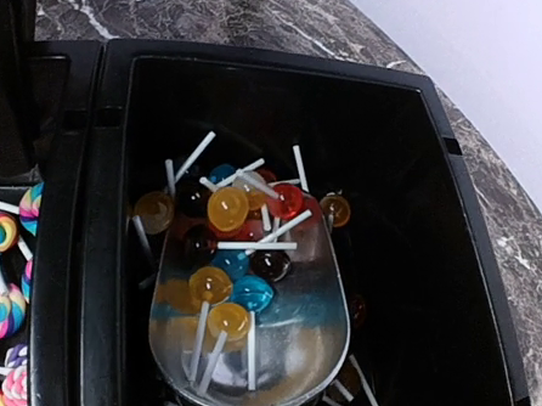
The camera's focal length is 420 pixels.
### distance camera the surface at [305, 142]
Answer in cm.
Maybe 16.6 centimeters.

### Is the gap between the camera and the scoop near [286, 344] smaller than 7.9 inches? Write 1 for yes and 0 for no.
1

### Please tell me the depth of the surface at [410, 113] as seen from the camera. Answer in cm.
Looks like 15.1 centimeters.

